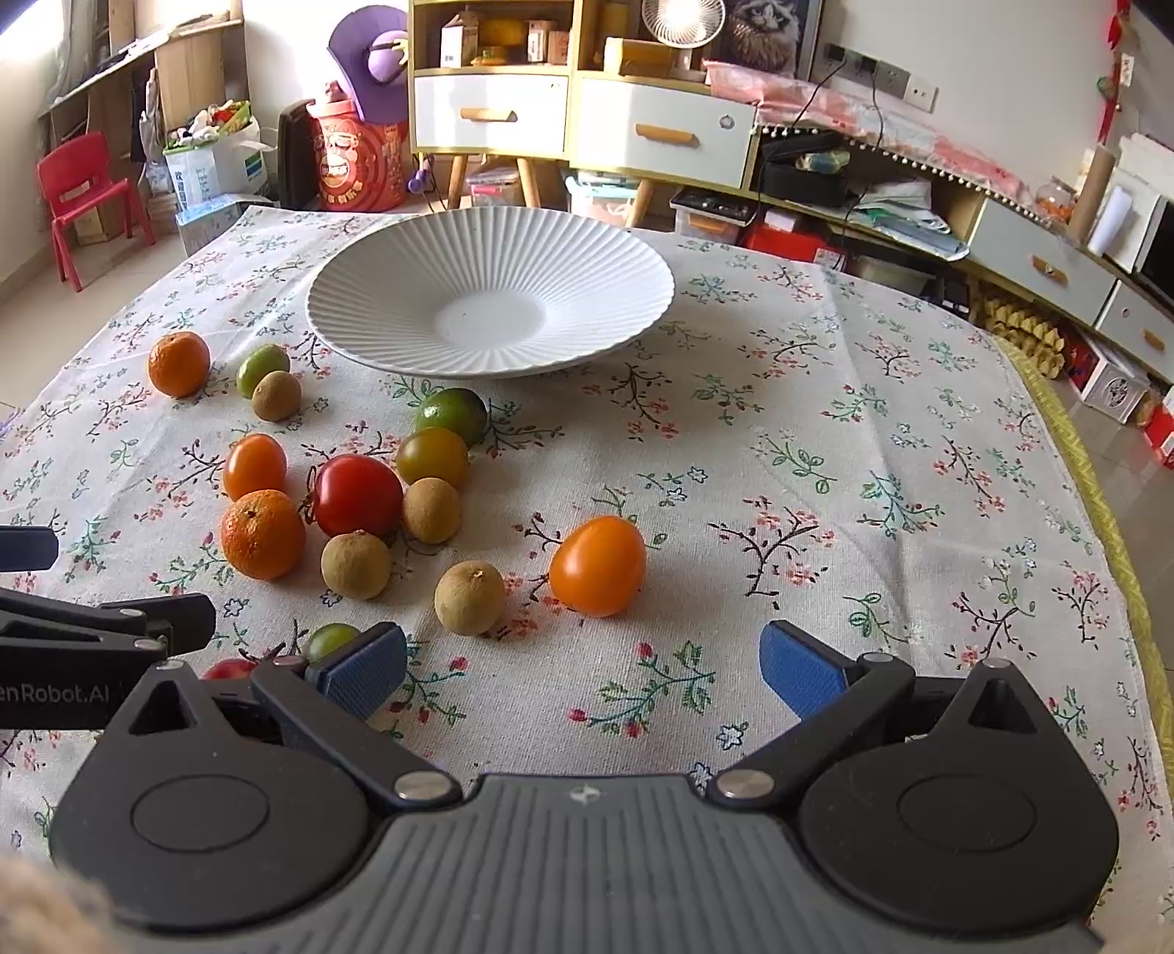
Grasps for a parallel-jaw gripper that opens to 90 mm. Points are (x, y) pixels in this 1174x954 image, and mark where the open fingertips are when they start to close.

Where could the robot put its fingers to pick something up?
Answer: [[520, 568], [671, 588]]

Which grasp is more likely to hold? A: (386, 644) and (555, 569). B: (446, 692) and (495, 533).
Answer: B

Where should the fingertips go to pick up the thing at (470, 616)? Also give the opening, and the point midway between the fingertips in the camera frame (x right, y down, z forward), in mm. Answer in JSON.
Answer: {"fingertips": [[455, 663], [486, 556]], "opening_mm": 45, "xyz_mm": [-40, 38, 189]}

